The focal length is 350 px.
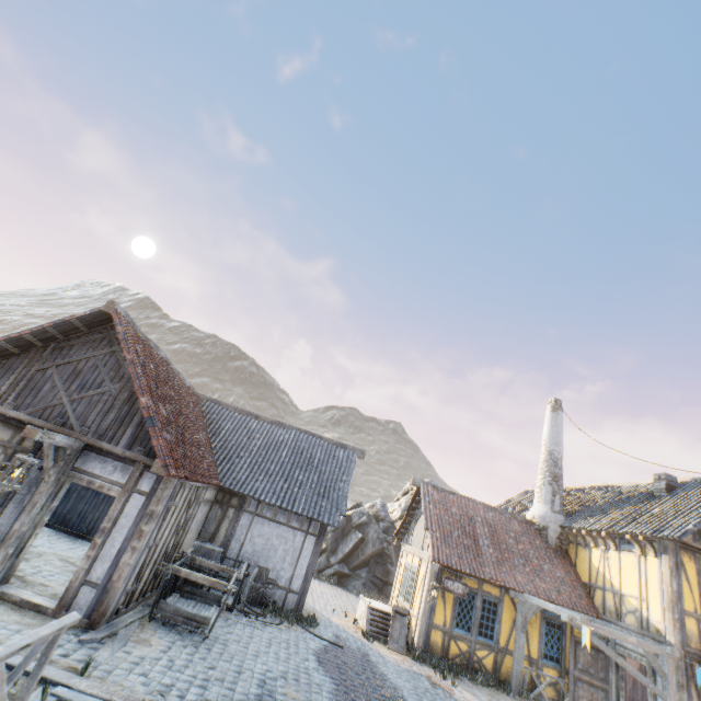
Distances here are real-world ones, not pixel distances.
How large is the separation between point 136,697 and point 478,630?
11.5 m

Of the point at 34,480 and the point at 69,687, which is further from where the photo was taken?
the point at 34,480

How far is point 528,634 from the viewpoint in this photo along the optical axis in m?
12.5

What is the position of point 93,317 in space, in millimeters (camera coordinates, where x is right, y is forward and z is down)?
(-6074, 8289, -790)

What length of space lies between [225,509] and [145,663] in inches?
245

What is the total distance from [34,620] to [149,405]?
4.13 meters

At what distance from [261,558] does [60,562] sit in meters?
5.58

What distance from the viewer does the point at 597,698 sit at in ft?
37.9

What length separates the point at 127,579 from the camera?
7219 mm

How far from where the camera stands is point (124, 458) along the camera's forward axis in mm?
7848

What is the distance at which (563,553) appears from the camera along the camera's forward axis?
15.1m

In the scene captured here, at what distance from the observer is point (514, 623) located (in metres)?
12.6

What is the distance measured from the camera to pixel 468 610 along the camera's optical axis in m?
12.6

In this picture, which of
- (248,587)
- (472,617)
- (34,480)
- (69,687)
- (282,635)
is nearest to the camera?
(69,687)

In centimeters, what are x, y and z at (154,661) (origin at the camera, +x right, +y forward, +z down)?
(-358, 641, 568)

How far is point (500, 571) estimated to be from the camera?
1329 centimetres

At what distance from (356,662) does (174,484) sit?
7104mm

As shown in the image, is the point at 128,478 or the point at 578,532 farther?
the point at 578,532

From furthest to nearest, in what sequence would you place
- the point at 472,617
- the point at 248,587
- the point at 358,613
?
the point at 358,613, the point at 472,617, the point at 248,587

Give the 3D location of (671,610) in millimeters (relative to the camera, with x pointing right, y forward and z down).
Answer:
(9795, 10680, 7926)

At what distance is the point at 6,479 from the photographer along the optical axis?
6090 mm

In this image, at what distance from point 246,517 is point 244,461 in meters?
1.91

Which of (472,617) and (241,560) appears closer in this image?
(241,560)
